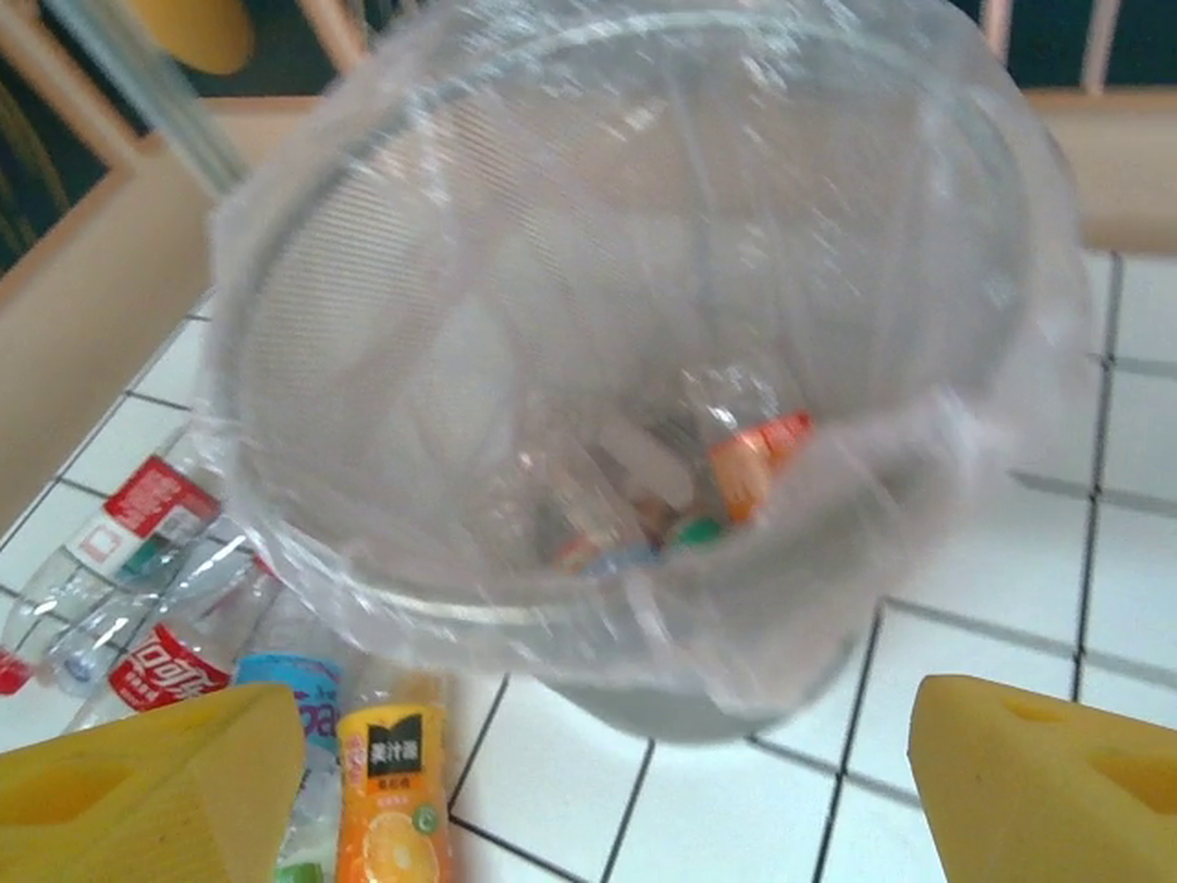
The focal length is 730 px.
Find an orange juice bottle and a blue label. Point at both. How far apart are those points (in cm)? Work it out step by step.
Orange juice bottle: at (394, 828), depth ≈ 36.6 cm
Blue label: at (313, 679), depth ≈ 42.1 cm
Gap in the image plane ≈ 8.5 cm
Depth gap = 42.1 - 36.6 = 5.5 cm
Straight-line distance = √(gap in the image plane² + depth gap²) = √(8.5² + 5.5²) = 10.1 cm
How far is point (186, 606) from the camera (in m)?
0.53
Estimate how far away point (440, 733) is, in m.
0.41
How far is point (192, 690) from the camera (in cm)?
45.8
